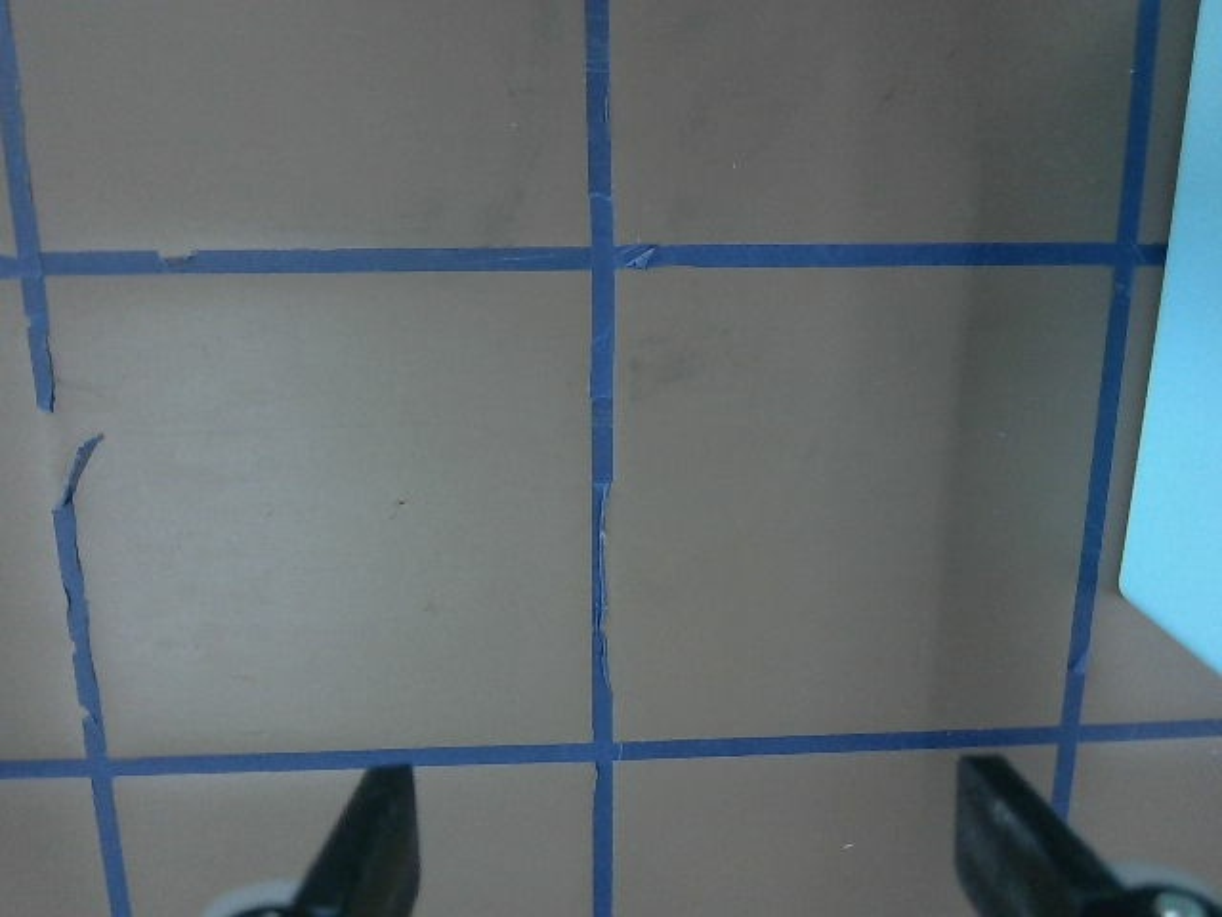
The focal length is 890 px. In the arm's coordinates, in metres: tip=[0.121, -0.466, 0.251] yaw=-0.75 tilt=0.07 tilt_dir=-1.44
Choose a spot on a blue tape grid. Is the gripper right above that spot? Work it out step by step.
Blue tape grid: at (1127, 253)
Going straight down, the gripper lands at: (613, 498)
Offset right in the image ≈ 0.234 m
Offset up in the image ≈ 0.108 m
Image right, in the arm's axes = (cos(yaw), sin(yaw)) = (cos(-0.75), sin(-0.75)) = (0.732, -0.682)
Image up, in the arm's axes = (-sin(yaw), cos(yaw)) = (0.682, 0.732)
Move = offset right · image right + offset up · image up = 0.234 · (0.732, -0.682) + 0.108 · (0.682, 0.732) = (0.245, -0.081) m
Goal = tip + move = (0.121, -0.466) + (0.245, -0.081) = (0.366, -0.547) m
Distance to move = √(0.245² + (-0.081)²) = 0.258 m
Lined up (within 0.02 m)? 0.258 ≥ 0.02, so no
